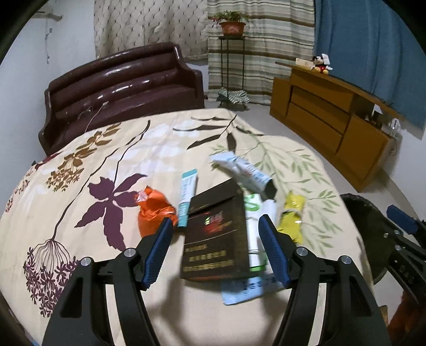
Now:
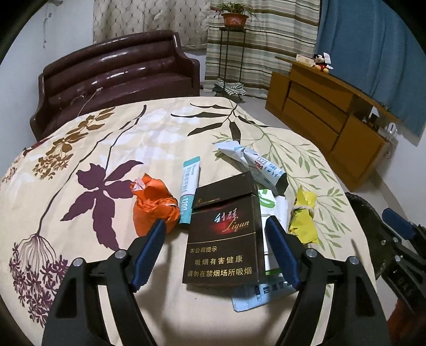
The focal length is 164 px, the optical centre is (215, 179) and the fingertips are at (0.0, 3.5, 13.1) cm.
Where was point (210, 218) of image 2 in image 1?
[202, 221]
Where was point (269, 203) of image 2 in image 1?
[254, 207]
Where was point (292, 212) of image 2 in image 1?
[281, 215]
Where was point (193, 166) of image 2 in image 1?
[190, 177]
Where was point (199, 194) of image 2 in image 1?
[194, 201]
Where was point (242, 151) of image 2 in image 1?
[234, 161]
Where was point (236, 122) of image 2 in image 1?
[233, 133]
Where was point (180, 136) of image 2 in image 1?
[180, 150]
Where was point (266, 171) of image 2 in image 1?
[254, 179]
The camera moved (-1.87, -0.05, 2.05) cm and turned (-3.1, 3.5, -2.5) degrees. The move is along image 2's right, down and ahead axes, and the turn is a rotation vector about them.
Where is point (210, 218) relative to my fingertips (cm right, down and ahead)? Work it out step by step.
Match in image 1: (202, 221)
Lens distortion: small
Corrected for the turn = (202, 221) rotated by (3.1, -3.5, 2.5) degrees = (190, 211)
Disparity in x = 190 - 210 = -20 px
Pixels from centre = 190 - 215 = -25 px
Depth = (focal length * move right - pixels from centre * move ahead) / disparity = (164 * (-1.87) - (-25) * 2.05) / (-20) = (-306.68 - (-51.25)) / (-20) = -255.43 / (-20) = 12.8 cm
Right of the camera = (x - centre x) * depth / focal length = (210 - 215) * 12.8 / 164 = -0.4 cm
Down from the camera = (y - centre y) * depth / focal length = (218 - 179) * 12.8 / 164 = 3.0 cm
From the fingertips = (right, down, depth) - fingertips = (-0.4, 3.0, 12.8) - (0.0, 3.5, 13.1) = (-0.4, -0.5, -0.3) cm
Would the fingertips close on that exact spot? yes
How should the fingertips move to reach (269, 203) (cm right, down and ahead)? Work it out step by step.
Match in image 1: (254, 207)
Lens distortion: small
Corrected for the turn = (254, 207) rotated by (3.1, -3.5, 2.5) degrees = (242, 199)
Disparity in x = 242 - 269 = -27 px
Pixels from centre = 242 - 215 = 27 px
Depth = (focal length * move right - pixels from centre * move ahead) / disparity = (164 * (-1.87) - 27 * 2.05) / (-27) = (-306.68 - 55.35) / (-27) = -362.03 / (-27) = 13.4 cm
Right of the camera ~ 4.7 cm
Down from the camera ~ 2.1 cm
From the fingertips = (right, down, depth) - fingertips = (4.7, 2.1, 13.4) - (0.0, 3.5, 13.1) = (4.7, -1.4, 0.3) cm
Would the fingertips close on that exact spot? maybe
